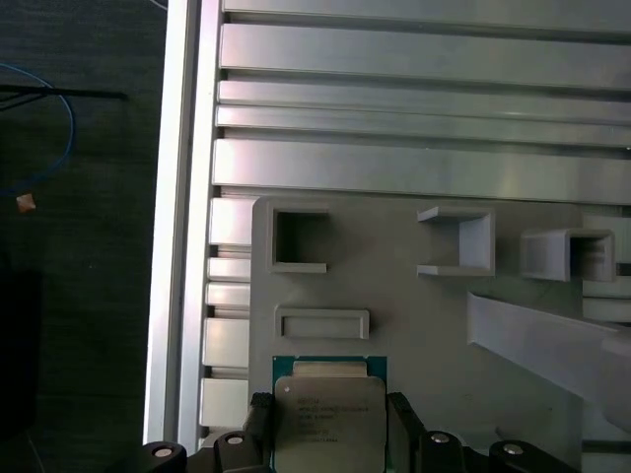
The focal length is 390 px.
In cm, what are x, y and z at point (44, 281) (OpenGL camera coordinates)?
(-76.2, -11.2, -108.4)

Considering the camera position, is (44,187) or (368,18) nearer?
(368,18)

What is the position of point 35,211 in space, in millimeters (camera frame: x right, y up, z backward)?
(-795, 85, -1091)

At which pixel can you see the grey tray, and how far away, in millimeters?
(424, 336), 252 millimeters

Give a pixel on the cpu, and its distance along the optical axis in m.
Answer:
(327, 423), 0.141 m

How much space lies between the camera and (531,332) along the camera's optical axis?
18.4cm

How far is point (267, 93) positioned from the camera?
0.26 meters

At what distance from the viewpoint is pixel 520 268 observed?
254 millimetres

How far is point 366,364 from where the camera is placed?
160 mm

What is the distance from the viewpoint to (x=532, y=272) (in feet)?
0.80

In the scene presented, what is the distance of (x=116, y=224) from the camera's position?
109.2cm

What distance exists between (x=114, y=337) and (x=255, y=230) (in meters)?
1.02

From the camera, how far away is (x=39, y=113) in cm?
109.8

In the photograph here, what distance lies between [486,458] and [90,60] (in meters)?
1.35

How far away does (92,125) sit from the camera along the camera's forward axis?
1.10 metres

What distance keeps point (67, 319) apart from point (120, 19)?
86.8cm

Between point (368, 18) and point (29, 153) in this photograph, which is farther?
point (29, 153)

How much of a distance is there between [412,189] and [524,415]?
0.540 feet
